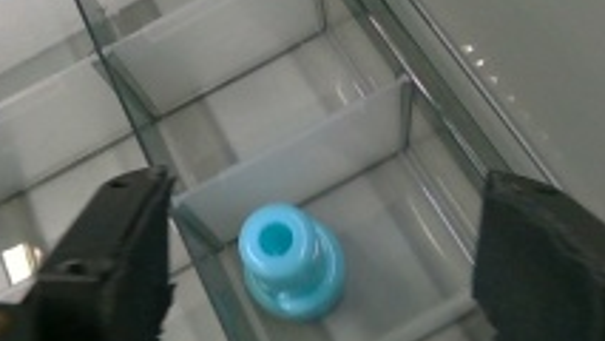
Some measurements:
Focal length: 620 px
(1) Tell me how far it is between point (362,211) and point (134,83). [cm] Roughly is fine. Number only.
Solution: 7
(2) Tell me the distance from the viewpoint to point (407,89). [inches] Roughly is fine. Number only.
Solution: 6
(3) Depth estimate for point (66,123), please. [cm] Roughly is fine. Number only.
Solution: 17
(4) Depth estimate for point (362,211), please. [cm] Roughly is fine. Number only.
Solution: 18
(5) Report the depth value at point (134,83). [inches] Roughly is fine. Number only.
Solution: 7
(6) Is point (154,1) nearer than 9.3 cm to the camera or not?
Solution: No
